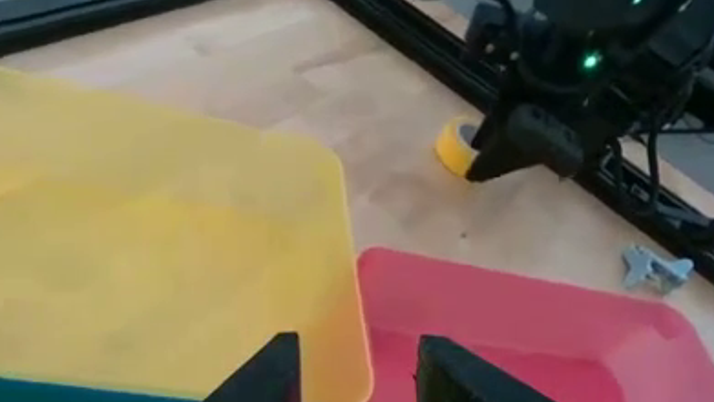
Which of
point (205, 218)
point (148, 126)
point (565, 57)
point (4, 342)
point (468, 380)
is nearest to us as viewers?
point (468, 380)

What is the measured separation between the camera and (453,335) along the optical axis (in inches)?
16.17

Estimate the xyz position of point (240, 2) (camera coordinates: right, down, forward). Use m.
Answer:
(-0.120, -0.200, 0.609)

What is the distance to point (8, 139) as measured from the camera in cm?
34.4

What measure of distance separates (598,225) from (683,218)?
92 millimetres

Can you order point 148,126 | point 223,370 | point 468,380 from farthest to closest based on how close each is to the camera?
point 148,126 → point 223,370 → point 468,380

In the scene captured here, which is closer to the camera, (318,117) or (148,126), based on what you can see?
(148,126)

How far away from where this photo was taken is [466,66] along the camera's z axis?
67.7 centimetres

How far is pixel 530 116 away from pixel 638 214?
261mm

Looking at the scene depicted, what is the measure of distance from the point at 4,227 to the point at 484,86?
1.620 ft

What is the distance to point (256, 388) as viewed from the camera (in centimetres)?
7.9

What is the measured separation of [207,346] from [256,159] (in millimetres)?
127

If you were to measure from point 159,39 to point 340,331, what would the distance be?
0.327 metres

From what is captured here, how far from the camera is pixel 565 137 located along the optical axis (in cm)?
42.3

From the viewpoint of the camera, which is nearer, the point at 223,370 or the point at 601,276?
the point at 223,370

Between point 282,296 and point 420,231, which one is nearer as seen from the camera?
point 282,296

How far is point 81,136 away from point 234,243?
0.117 meters

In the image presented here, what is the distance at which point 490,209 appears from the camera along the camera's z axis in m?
0.538

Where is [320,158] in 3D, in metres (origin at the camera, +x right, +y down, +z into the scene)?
(-0.025, -0.027, 0.388)

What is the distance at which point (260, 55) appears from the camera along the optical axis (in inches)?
21.94

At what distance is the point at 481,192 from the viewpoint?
0.551 metres

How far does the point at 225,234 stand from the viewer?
391mm

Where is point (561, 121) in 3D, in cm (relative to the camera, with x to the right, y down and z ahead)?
(15.0, -5.8, 45.9)
